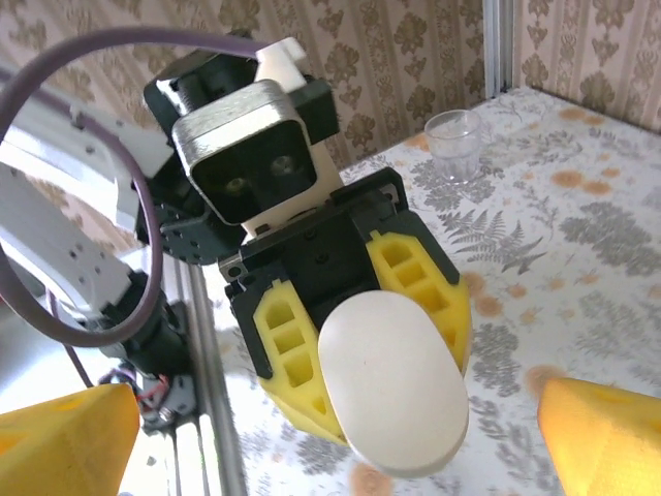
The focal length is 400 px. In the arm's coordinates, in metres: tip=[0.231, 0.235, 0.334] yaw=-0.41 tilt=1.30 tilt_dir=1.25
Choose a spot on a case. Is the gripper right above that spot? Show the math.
Case: pixel (392, 398)
Going straight down, the gripper lands at: (371, 454)
Offset right in the image ≈ 0.008 m
Offset up in the image ≈ 0.013 m
Image right, in the arm's axes = (cos(yaw), sin(yaw)) = (cos(-0.41), sin(-0.41)) = (0.917, -0.399)
Image up, in the arm's axes = (-sin(yaw), cos(yaw)) = (0.399, 0.917)
Move = offset right × image right + offset up × image up = 0.008 × (0.917, -0.399) + 0.013 × (0.399, 0.917) = (0.013, 0.009) m
Target = tip + move = (0.231, 0.235) + (0.013, 0.009) = (0.244, 0.244) m
Length of the move = √(0.013² + 0.009²) = 0.016 m
Lined up (within 0.02 m)? 0.016 < 0.02, so yes
